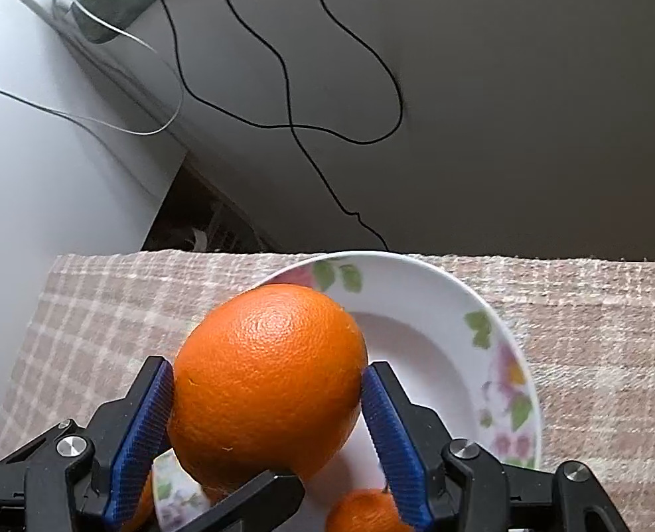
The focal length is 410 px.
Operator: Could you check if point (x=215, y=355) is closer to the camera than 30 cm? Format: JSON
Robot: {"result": true}
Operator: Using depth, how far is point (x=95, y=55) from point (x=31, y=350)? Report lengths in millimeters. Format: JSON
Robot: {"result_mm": 418}
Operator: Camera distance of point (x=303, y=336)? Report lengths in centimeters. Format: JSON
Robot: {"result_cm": 11.7}
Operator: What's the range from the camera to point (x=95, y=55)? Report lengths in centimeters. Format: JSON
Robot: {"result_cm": 46.4}
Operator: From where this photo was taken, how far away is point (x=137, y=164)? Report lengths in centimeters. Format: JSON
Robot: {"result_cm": 57.0}
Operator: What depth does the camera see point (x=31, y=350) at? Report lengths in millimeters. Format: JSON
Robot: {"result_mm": 366}
